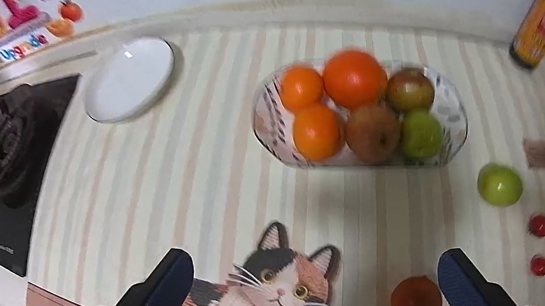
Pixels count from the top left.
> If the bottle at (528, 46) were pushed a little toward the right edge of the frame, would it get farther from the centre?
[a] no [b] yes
b
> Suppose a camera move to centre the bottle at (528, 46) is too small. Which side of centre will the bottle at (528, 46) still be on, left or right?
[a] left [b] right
b
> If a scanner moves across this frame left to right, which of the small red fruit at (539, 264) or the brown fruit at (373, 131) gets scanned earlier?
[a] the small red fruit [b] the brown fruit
b
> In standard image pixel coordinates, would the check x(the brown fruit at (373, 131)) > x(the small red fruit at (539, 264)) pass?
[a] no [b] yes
a
